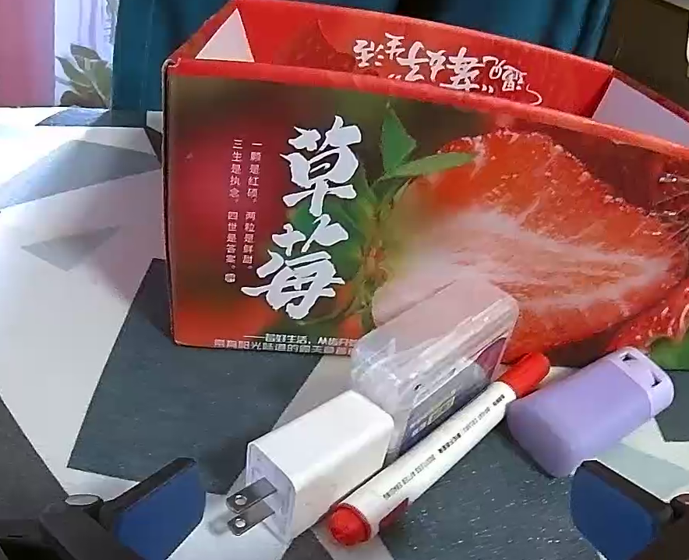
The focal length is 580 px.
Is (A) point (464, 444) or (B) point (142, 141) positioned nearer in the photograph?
(A) point (464, 444)

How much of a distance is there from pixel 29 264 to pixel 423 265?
8.65 inches

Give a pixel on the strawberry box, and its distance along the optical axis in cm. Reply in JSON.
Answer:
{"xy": [461, 207], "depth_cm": 22.8}

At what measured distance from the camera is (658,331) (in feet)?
0.904

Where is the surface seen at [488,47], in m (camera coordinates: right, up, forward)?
(0.105, 0.177, 0.404)

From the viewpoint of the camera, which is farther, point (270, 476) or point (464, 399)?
point (464, 399)

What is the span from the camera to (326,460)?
174 mm

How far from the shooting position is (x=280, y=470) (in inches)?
6.55

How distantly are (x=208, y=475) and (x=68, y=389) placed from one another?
0.077 m

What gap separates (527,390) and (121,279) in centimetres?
21.4

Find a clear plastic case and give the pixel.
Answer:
(433, 359)

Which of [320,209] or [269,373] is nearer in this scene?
[320,209]

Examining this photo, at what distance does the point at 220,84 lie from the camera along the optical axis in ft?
0.643

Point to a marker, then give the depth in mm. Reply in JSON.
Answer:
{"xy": [437, 444], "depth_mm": 209}

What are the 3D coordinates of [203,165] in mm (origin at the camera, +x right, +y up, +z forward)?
(-54, 43, 212)

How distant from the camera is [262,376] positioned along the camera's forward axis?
0.249 meters

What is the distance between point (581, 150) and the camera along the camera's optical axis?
0.711ft

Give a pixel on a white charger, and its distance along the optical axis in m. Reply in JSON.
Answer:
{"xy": [312, 464], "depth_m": 0.171}

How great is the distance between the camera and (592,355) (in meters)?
0.280

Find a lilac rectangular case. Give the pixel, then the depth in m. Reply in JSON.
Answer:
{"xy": [593, 413], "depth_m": 0.228}

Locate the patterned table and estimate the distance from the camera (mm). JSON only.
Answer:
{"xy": [8, 347], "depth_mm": 241}

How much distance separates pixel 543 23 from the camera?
1.639ft

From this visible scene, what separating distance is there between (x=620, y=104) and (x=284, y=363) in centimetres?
32.7
